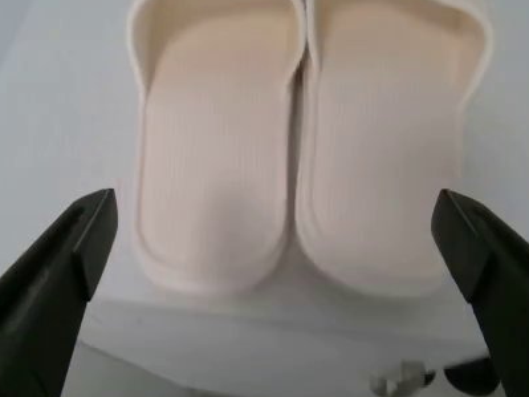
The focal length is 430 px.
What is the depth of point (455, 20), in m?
0.23
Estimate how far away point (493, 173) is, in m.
0.25
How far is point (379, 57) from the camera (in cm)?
24.8
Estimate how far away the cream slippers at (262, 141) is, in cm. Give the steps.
Physical size ≈ 17.5 cm
Opposite edges: (141, 141), (459, 141)
Size in the image = 459 - 141 = 318 px
Depth = focal length · physical size / size in the image = 430 · 17.5 / 318 = 23.7 cm
